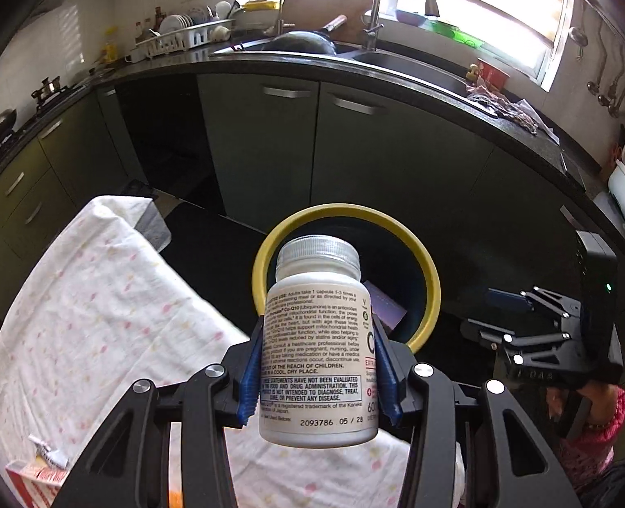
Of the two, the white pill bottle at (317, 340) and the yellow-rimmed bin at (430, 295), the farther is the yellow-rimmed bin.
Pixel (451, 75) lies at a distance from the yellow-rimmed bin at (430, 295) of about 79.5 centimetres.
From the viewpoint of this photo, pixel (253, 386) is 8.0 centimetres away.
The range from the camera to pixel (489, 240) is 55.8 centimetres.
